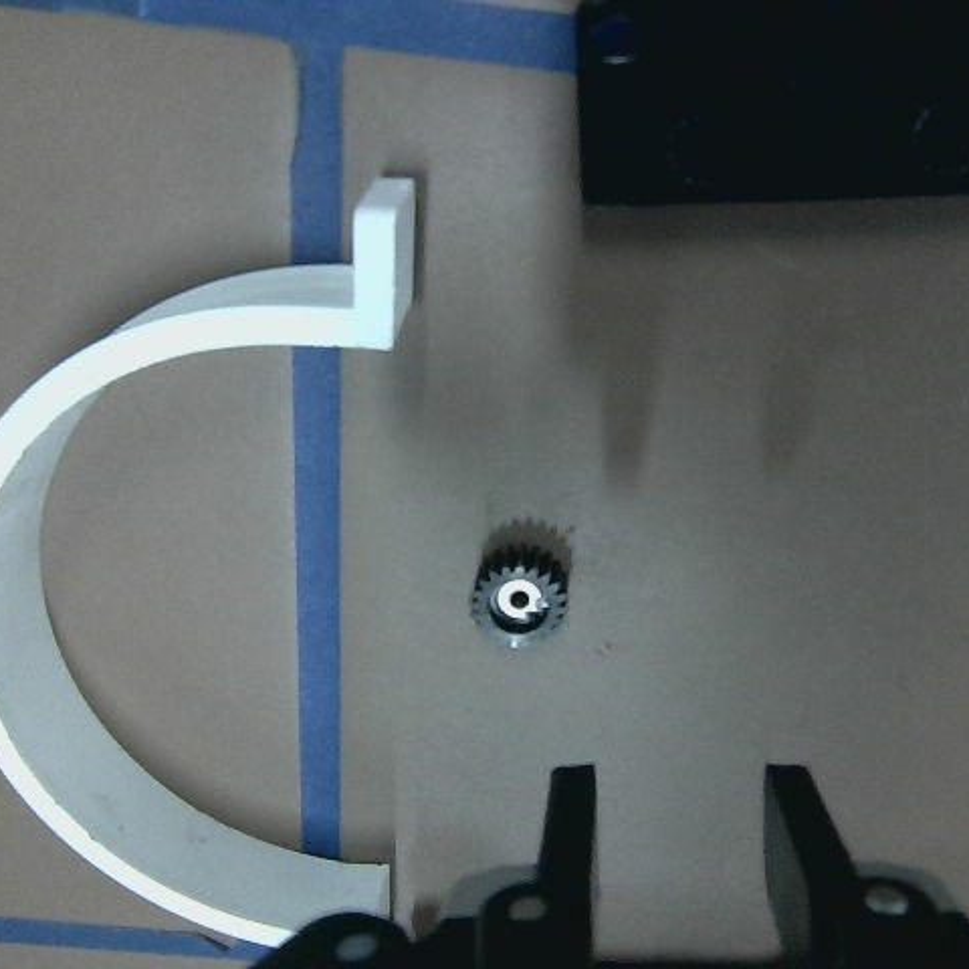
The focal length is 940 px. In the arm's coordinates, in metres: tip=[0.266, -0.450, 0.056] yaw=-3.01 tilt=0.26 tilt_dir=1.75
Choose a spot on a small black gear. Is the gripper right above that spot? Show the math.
Small black gear: at (517, 596)
Spot straight below the gripper: (656, 627)
Error right in the image ≈ -0.032 m
Error up in the image ≈ 0.014 m
Image right, in the arm's axes = (cos(yaw), sin(yaw)) = (cos(-3.01), sin(-3.01)) = (-0.991, -0.131)
Image up, in the arm's axes = (-sin(yaw), cos(yaw)) = (0.131, -0.991)
Move = error right × image right + error up × image up = -0.032 × (-0.991, -0.131) + 0.014 × (0.131, -0.991) = (0.034, -0.010) m
Goal = tip + move = (0.266, -0.450) + (0.034, -0.010) = (0.300, -0.460) m
Distance to move = √(0.034² + (-0.010)²) = 0.035 m
Lined up (within 0.02 m)? 0.035 ≥ 0.02, so no
